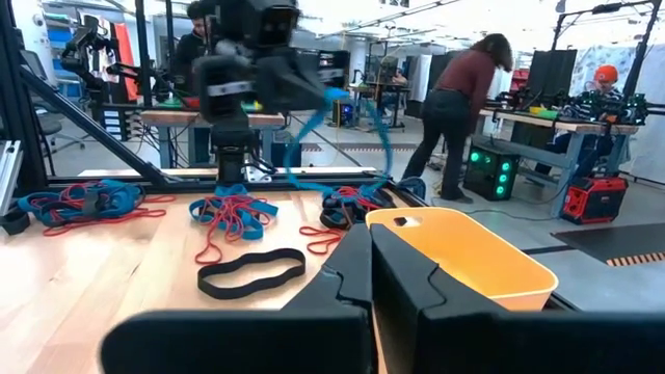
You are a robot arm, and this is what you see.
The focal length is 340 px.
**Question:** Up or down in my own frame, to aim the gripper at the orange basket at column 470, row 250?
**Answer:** down

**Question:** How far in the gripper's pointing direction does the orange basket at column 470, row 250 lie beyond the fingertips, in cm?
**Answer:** 29.3 cm

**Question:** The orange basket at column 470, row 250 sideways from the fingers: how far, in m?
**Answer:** right 0.173 m

